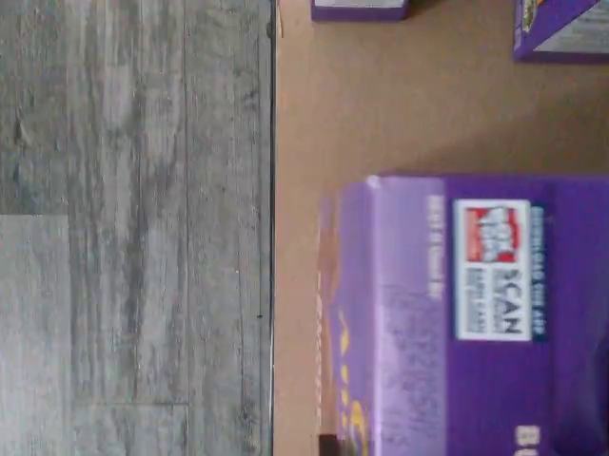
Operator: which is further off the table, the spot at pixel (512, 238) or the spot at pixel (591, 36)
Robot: The one that's higher is the spot at pixel (512, 238).
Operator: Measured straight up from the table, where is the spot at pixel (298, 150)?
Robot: Relative to the table, the height of the spot at pixel (298, 150) is 0.0 cm.
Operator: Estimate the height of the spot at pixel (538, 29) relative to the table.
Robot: Measured up from the table, the spot at pixel (538, 29) is at 3.5 cm.
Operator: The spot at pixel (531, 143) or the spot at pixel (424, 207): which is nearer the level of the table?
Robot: Of the spot at pixel (531, 143) and the spot at pixel (424, 207), the spot at pixel (531, 143) is lower.
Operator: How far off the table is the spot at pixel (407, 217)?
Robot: Measured up from the table, the spot at pixel (407, 217) is at 20.3 cm.
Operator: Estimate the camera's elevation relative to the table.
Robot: The camera is 30.6 cm above the table.
